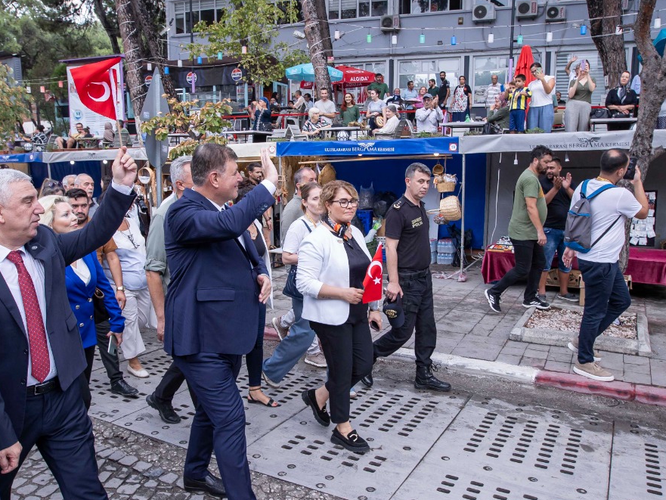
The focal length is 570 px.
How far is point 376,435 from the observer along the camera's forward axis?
14.4 ft

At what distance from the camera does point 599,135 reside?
353 inches

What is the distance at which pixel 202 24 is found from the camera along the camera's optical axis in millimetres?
20862

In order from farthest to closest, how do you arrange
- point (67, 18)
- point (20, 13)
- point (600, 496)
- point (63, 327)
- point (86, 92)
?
1. point (20, 13)
2. point (67, 18)
3. point (86, 92)
4. point (600, 496)
5. point (63, 327)

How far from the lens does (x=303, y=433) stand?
4.44 metres

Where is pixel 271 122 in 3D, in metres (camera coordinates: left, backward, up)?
(1.79, -16.56, 3.69)

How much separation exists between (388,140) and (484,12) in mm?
15870

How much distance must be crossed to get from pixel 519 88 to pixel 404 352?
6729 mm

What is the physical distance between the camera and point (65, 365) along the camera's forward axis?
8.45 feet

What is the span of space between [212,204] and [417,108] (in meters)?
12.9

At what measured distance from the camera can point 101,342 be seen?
511 cm

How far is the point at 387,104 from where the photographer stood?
1242cm

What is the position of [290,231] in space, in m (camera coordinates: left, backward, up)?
(0.36, -4.81, 0.16)

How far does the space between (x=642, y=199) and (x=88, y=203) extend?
513 cm

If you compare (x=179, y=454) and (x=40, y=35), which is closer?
(x=179, y=454)

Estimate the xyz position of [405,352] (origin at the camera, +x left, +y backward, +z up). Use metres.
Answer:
(-0.79, -6.32, -1.12)

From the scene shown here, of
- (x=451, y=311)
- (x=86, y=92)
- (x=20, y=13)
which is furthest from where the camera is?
(x=20, y=13)

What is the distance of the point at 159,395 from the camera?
4614mm

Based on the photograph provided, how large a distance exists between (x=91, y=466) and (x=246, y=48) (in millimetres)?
18407

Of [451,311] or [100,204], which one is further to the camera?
[451,311]

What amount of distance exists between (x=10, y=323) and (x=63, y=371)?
1.05 ft

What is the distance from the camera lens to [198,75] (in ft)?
74.1

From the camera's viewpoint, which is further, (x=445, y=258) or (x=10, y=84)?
(x=10, y=84)
